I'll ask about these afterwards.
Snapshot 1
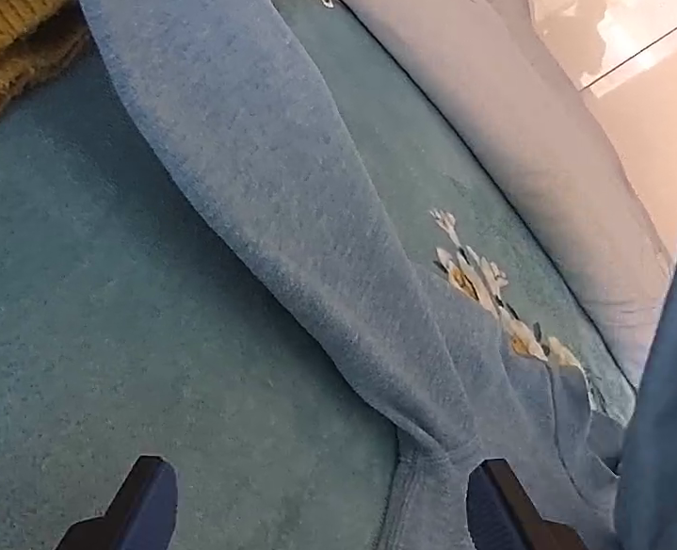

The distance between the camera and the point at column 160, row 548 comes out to 0.10 meters.
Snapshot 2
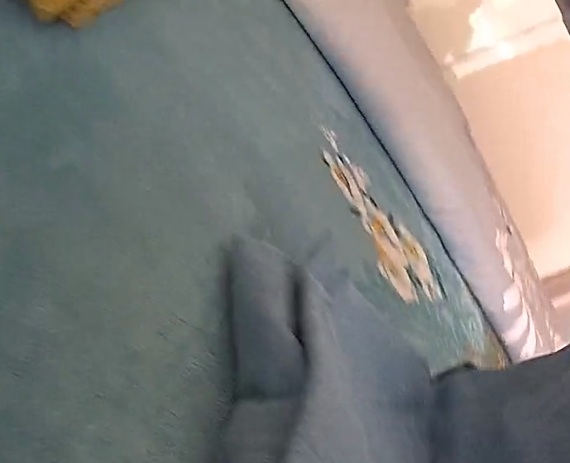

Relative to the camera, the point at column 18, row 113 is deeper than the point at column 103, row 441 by 0.03 meters.
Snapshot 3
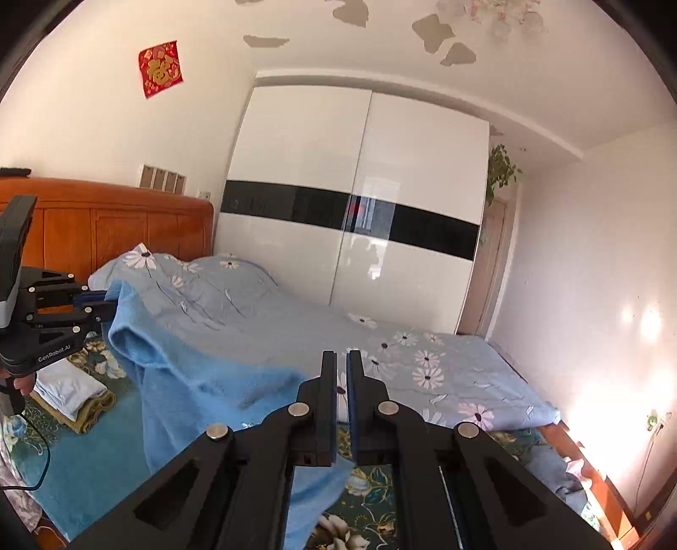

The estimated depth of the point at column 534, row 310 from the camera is 2.25 meters.
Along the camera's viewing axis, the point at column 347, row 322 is 1.49 meters out.
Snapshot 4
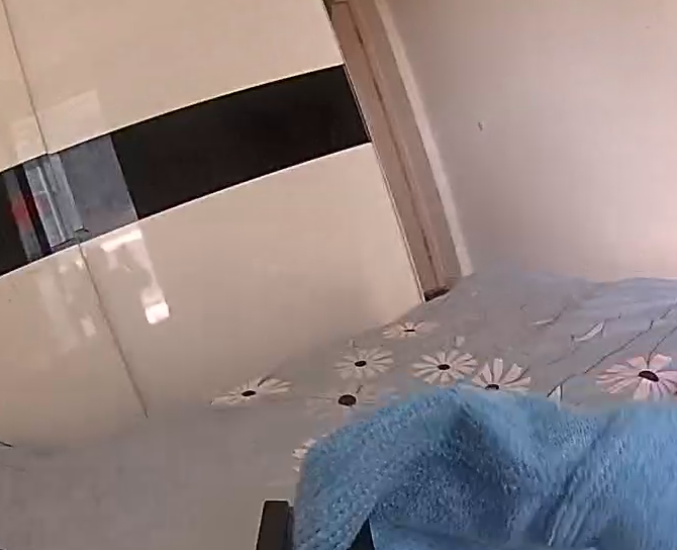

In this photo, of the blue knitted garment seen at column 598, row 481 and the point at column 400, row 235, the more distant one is the point at column 400, row 235.
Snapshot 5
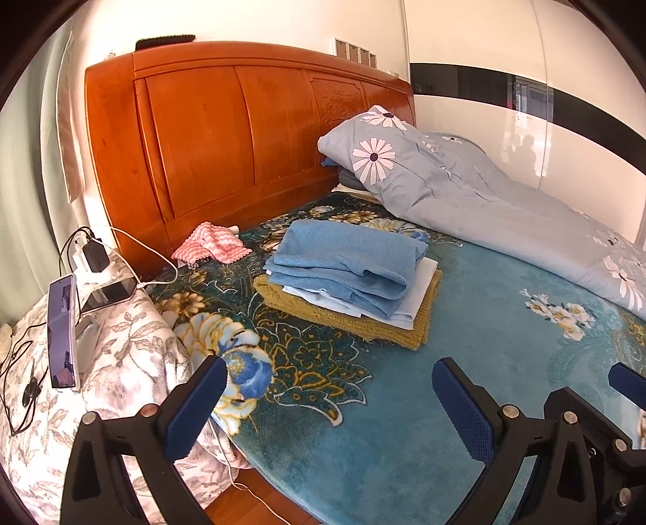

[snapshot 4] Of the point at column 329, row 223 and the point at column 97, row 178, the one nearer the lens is the point at column 97, row 178.
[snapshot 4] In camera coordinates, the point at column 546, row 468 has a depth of 0.11 meters.
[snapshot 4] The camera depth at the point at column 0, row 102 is 1.62 meters.
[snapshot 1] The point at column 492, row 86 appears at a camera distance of 0.52 meters.
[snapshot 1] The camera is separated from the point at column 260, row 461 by 0.18 meters.
